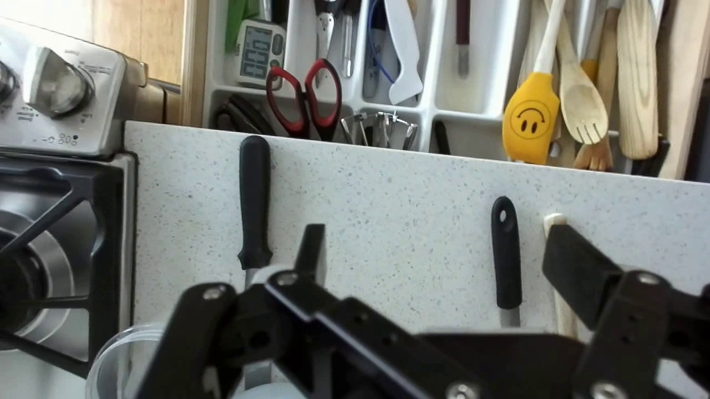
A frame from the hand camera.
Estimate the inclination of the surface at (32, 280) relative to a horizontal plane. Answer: About 79 degrees.
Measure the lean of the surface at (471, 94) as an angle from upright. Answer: About 87 degrees.
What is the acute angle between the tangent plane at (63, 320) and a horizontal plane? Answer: About 8 degrees.
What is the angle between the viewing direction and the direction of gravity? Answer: About 8 degrees.
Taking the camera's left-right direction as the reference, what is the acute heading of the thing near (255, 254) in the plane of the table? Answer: About 89 degrees.
